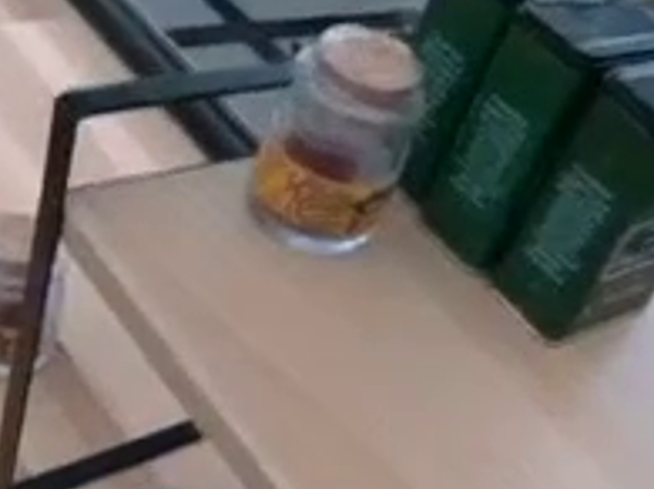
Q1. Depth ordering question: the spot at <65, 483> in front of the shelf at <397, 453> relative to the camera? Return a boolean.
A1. False

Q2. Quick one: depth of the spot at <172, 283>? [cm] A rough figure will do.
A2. It's roughly 30 centimeters from the lens.

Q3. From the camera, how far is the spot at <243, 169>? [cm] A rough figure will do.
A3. Maybe 35 centimeters.

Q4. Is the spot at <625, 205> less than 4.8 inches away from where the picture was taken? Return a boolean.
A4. False

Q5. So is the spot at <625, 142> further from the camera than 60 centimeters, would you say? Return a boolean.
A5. False

